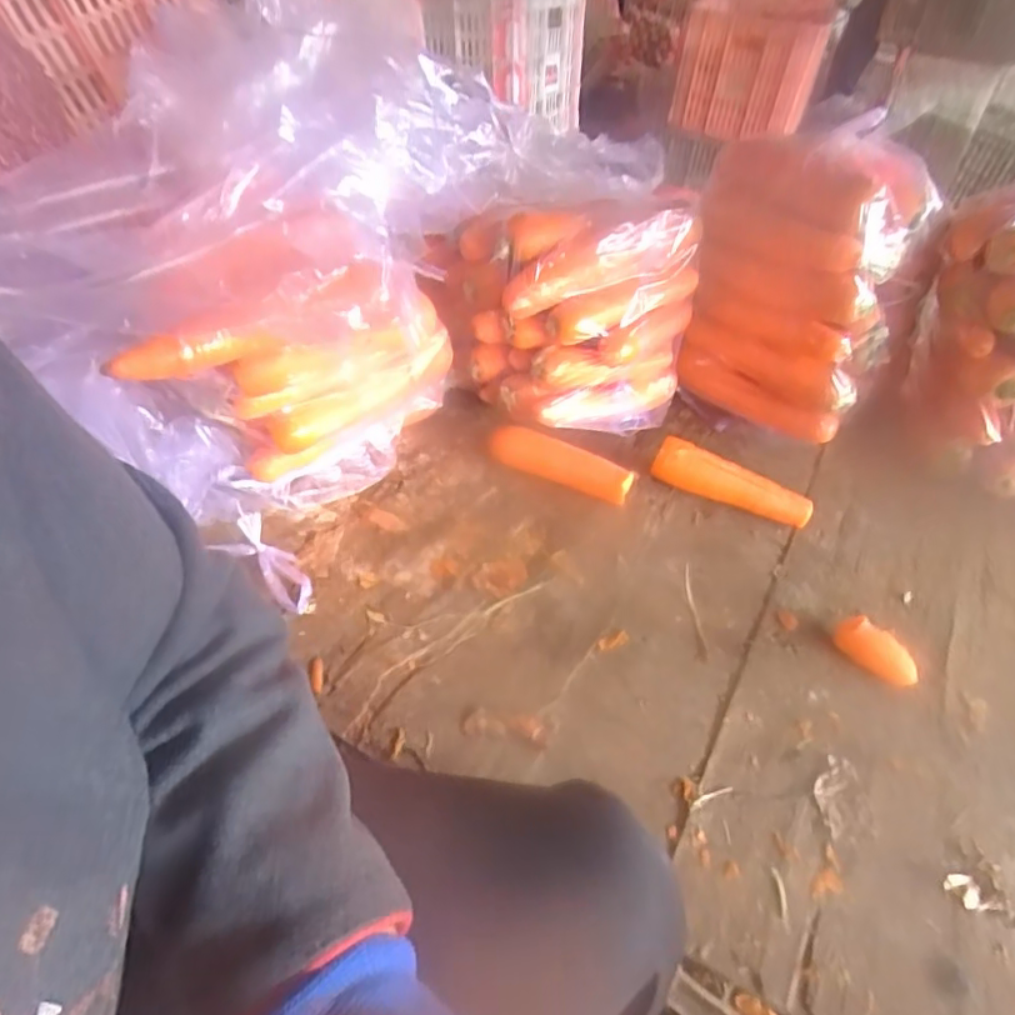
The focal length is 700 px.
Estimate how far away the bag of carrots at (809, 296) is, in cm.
80.7
